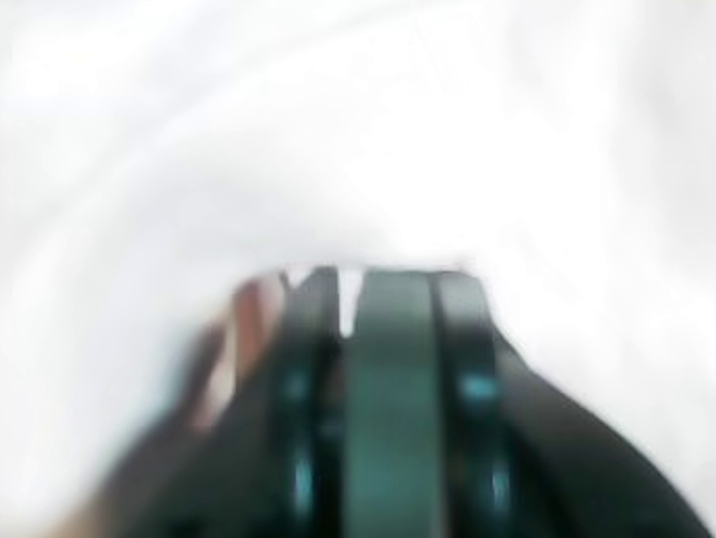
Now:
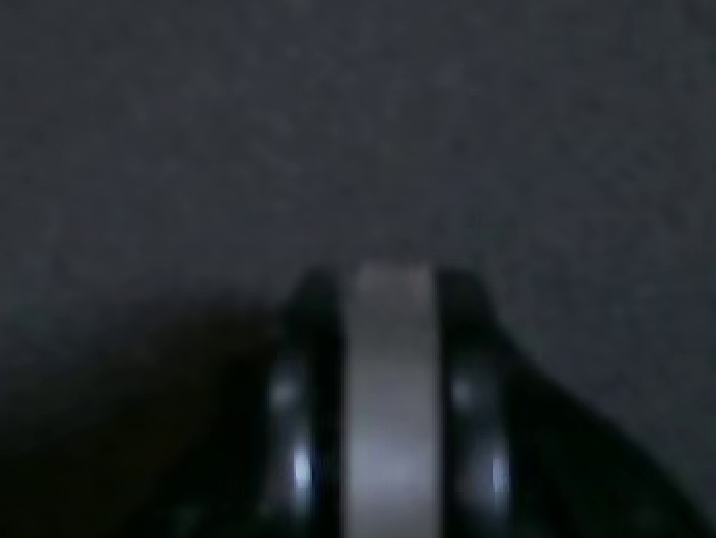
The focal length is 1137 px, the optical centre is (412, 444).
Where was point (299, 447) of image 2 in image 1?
on the gripper
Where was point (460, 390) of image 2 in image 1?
on the gripper
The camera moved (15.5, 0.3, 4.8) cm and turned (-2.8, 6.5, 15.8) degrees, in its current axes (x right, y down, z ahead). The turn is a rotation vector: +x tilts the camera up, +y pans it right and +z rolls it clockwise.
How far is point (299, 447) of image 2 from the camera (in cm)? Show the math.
Same point in image 1: it moves with the camera, so can't triangulate
Depth ≈ 8.7 cm
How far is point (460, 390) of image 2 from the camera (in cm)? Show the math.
Same point in image 1: it moves with the camera, so can't triangulate
Depth ≈ 8.9 cm
